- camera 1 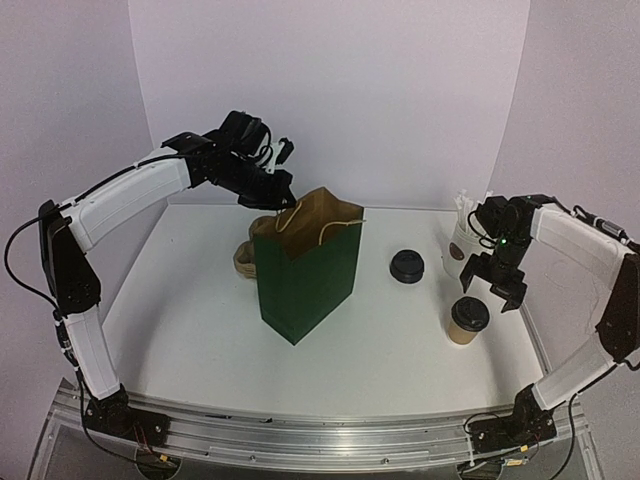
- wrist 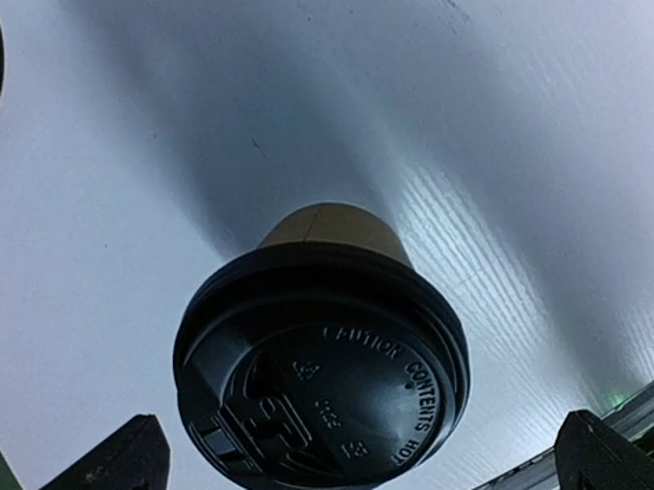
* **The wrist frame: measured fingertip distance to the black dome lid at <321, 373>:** 25 mm.
